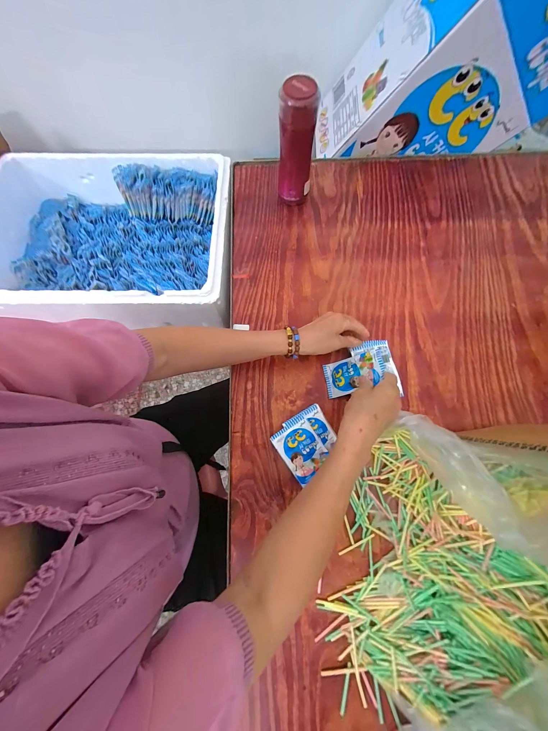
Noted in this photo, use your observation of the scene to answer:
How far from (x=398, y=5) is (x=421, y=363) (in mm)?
733

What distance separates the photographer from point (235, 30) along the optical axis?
444 millimetres

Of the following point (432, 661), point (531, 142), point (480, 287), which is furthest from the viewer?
point (531, 142)

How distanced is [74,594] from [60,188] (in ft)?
2.984

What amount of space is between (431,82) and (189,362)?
0.698 meters

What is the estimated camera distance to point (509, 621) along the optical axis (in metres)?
0.323

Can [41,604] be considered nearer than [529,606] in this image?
Yes

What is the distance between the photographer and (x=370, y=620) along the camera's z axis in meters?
0.350

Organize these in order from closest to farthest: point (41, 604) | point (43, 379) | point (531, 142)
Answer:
1. point (41, 604)
2. point (43, 379)
3. point (531, 142)

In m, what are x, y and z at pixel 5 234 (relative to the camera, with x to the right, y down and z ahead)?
(-0.698, -0.340, 0.617)

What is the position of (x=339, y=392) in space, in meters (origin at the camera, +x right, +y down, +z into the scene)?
(0.117, 0.048, 0.423)

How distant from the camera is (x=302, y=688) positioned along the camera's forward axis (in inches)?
13.22

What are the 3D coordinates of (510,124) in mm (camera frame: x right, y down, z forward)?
(524, -534, 526)

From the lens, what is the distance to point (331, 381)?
0.438m

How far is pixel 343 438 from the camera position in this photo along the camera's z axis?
305mm

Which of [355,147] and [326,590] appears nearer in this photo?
[326,590]

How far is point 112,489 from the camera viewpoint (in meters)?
0.226

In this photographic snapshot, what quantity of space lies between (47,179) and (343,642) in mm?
1166

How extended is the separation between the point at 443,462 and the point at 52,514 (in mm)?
419

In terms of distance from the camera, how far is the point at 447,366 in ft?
1.481

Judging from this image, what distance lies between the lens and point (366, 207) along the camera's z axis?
0.547 meters

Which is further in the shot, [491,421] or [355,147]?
[355,147]

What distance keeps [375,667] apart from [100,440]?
47.7 centimetres
